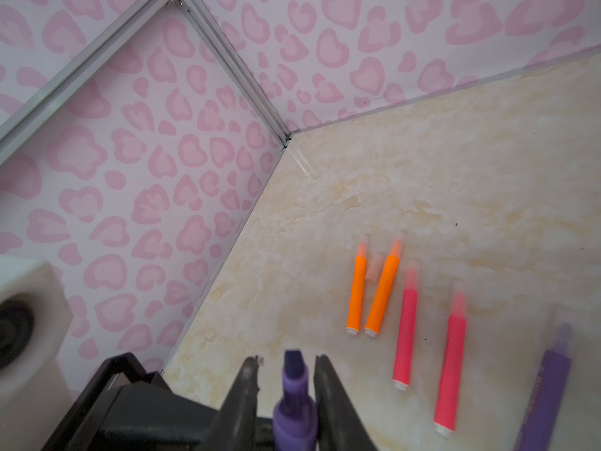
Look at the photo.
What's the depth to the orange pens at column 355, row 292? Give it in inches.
13 inches.
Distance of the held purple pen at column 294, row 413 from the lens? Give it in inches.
3 inches.
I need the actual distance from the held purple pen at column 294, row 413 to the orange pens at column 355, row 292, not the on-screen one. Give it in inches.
11 inches.
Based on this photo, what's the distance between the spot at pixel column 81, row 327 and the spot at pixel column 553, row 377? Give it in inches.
26 inches.
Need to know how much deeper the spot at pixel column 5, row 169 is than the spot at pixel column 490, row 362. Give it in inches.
5 inches.
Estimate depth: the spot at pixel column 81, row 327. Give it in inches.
18 inches.
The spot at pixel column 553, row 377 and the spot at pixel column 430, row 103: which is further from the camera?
The spot at pixel column 430, row 103.
